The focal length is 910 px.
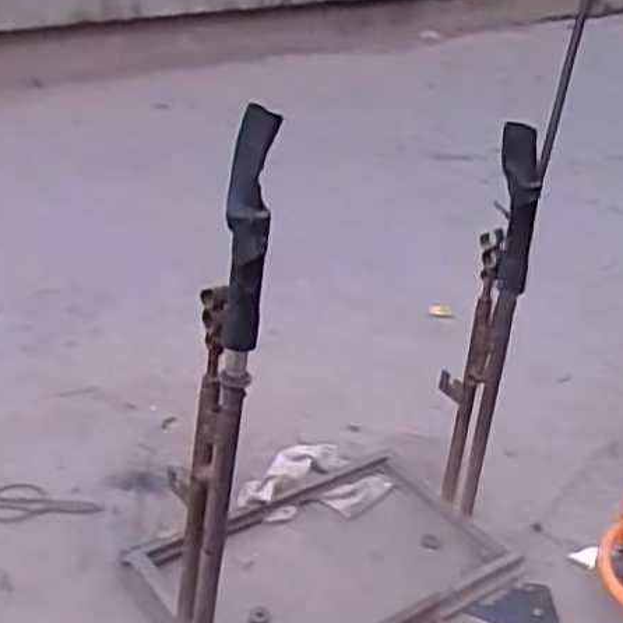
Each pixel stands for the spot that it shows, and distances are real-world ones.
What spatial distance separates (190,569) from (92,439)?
0.58 m

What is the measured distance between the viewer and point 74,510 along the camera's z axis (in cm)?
149.3

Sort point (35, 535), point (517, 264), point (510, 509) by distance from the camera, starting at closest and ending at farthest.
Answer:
point (517, 264) → point (35, 535) → point (510, 509)

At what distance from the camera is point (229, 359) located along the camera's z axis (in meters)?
1.05

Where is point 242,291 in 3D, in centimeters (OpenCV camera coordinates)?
(-7.6, -2.2, 100.3)

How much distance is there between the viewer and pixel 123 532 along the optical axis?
144.6cm

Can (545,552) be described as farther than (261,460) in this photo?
No

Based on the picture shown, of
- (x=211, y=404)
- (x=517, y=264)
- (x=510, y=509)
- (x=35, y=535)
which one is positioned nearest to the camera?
(x=211, y=404)

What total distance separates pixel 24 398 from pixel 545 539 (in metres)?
1.05

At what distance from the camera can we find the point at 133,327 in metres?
1.95

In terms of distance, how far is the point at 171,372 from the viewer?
180.7 centimetres

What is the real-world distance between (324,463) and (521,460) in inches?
16.05

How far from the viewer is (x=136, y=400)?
5.860 ft

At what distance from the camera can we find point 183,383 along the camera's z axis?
177.1 centimetres

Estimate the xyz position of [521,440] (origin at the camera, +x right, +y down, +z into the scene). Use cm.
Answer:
(41.8, 25.8, 179.3)

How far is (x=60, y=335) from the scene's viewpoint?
6.529ft

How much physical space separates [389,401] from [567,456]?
0.36 meters

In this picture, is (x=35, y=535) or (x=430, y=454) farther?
(x=430, y=454)

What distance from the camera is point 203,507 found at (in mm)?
1155

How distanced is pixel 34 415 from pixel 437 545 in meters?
0.85

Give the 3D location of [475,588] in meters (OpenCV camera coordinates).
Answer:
(0.253, 0.429, 1.390)

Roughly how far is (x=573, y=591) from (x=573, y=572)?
0.04m
